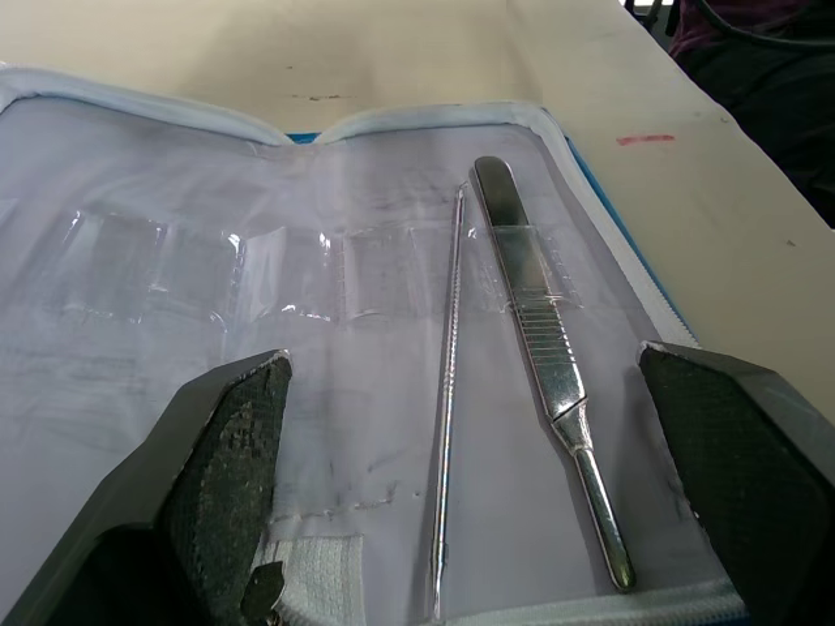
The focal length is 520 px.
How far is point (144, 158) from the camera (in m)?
0.147
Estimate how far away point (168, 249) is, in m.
0.119
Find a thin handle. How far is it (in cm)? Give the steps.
Position in the image: (621, 573)
Endpoints: (579, 449), (627, 589)
Apparent size = √((627 − 579)² + (589 − 449)²) = 148 px
Physical size ≈ 2.2 cm
Depth = focal length × physical size / apparent size = 520 × 2.2 / 148 = 7.7 cm
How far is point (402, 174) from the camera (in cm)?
14.7
